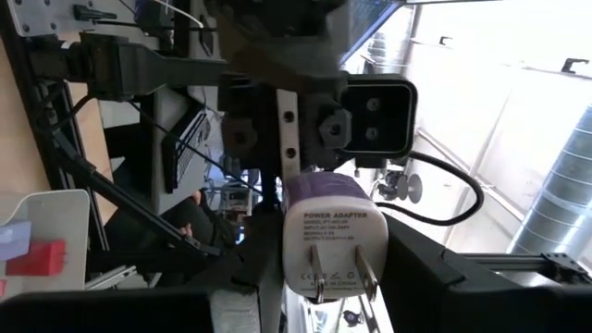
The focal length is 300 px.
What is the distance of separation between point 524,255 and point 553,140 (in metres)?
2.085

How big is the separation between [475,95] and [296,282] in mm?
3456

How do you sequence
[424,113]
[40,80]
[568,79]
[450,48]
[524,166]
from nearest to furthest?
1. [40,80]
2. [568,79]
3. [524,166]
4. [450,48]
5. [424,113]

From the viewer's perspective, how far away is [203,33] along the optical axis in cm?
80.8

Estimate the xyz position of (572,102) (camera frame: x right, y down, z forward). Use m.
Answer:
(1.912, -0.472, 2.070)

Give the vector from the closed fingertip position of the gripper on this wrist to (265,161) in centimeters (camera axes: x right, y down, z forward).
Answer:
(-2.9, -2.4, 6.1)

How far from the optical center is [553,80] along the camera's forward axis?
7.213ft

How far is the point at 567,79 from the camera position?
6.924 feet

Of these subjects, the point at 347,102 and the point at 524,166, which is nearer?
the point at 347,102

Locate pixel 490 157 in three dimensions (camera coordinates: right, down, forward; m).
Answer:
(1.782, -0.112, 2.753)

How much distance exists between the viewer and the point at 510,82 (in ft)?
8.392

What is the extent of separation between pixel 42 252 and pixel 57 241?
2.2 centimetres

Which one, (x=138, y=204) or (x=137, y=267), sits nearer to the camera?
(x=138, y=204)

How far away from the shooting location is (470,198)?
3.013 m

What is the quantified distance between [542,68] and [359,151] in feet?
9.416

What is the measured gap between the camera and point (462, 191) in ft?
9.925

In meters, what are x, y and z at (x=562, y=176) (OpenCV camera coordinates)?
(1.365, 0.033, 1.529)

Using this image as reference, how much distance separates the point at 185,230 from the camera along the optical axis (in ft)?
5.123

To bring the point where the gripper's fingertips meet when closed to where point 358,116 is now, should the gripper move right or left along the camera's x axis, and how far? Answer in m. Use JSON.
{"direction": "right", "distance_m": 0.028}

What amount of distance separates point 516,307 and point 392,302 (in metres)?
0.046

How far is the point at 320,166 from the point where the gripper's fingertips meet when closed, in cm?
7.4

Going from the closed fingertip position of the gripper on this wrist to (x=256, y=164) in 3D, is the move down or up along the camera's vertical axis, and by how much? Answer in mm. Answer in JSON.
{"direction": "up", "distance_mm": 22}

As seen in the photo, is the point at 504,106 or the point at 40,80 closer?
the point at 40,80

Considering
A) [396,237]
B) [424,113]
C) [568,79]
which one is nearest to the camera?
[396,237]

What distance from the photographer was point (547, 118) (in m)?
2.237

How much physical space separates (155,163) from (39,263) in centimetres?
40.2

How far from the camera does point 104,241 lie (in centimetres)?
60.0
